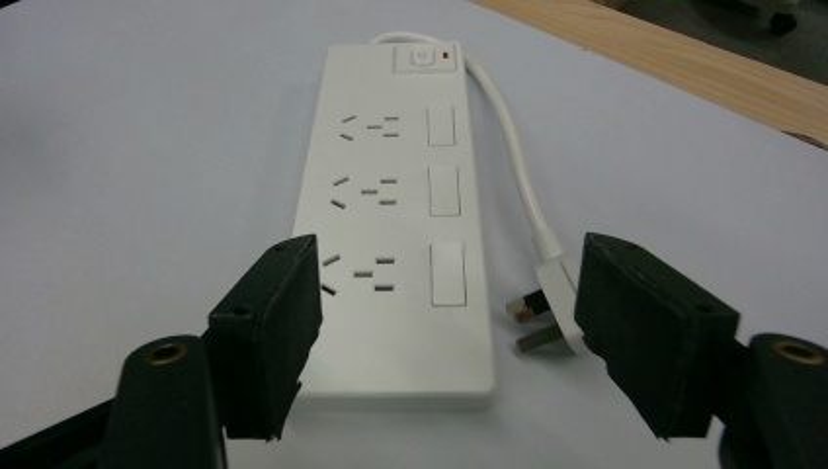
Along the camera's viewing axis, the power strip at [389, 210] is 20 cm out.
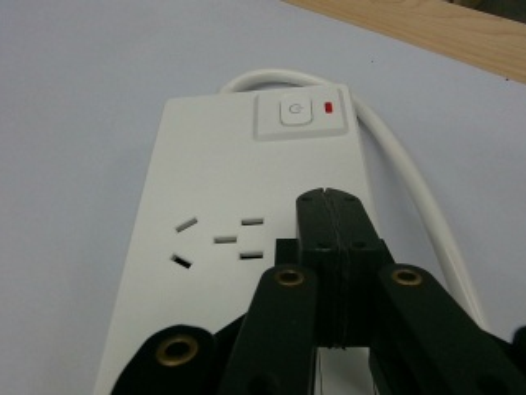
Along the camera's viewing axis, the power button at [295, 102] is 15 cm out.
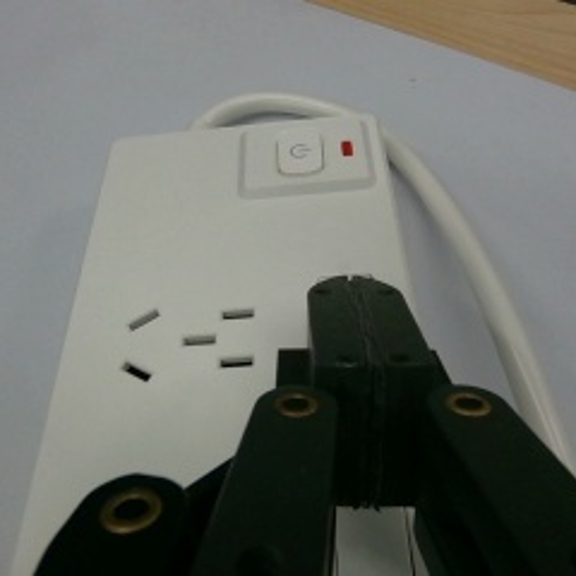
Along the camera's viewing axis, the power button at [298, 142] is 15 cm out.
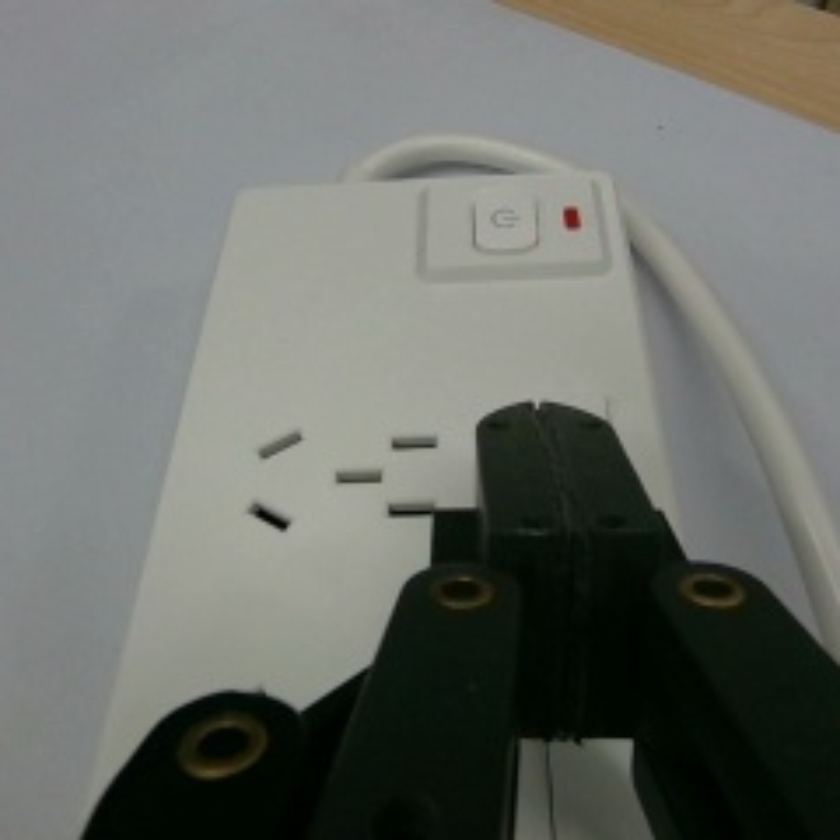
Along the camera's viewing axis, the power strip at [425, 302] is 15 cm out.
